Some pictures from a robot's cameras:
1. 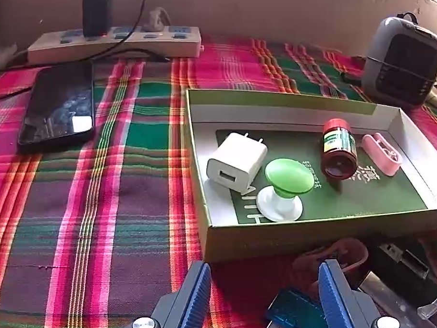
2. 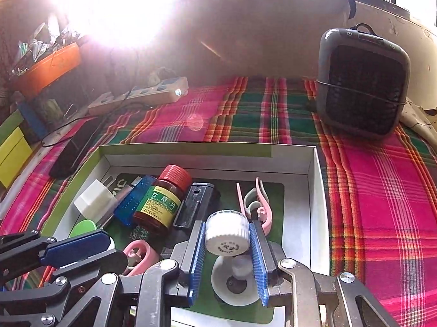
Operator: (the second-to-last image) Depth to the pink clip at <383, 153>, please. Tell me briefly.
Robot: Roughly 27.1 cm from the viewpoint.
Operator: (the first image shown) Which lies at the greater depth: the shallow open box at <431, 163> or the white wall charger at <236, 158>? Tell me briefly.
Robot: The shallow open box.
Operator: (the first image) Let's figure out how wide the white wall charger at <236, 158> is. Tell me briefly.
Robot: About 3.4 cm across.
